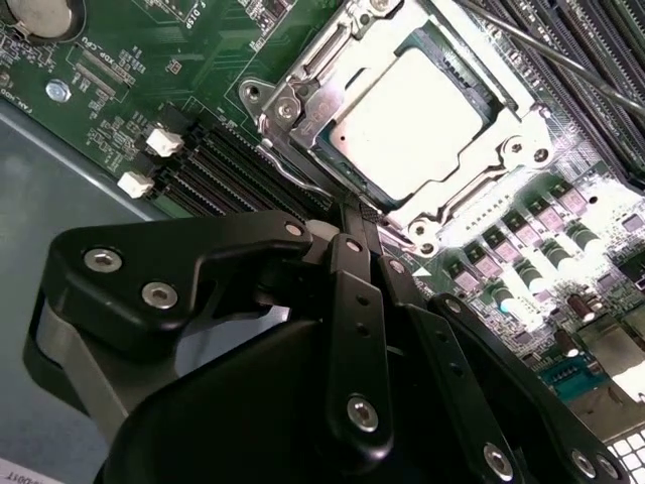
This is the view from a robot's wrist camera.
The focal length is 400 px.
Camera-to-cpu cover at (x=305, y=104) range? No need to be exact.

Approximately 13 centimetres

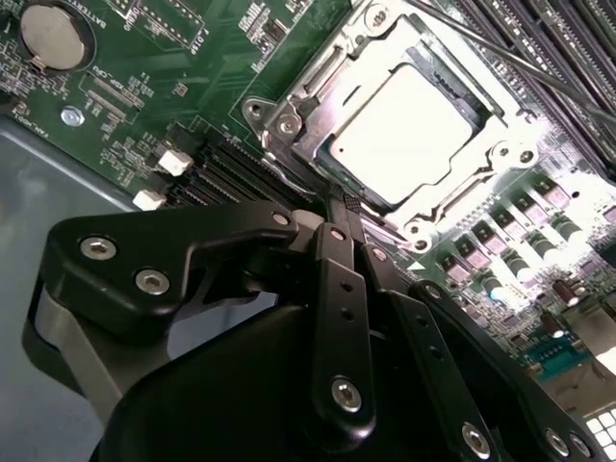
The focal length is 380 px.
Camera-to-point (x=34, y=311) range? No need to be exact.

Approximately 8 centimetres

